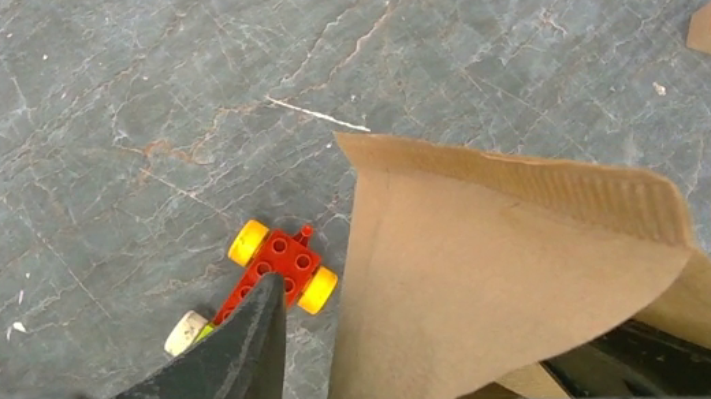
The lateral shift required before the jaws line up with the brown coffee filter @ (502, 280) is 3 cm to the right.
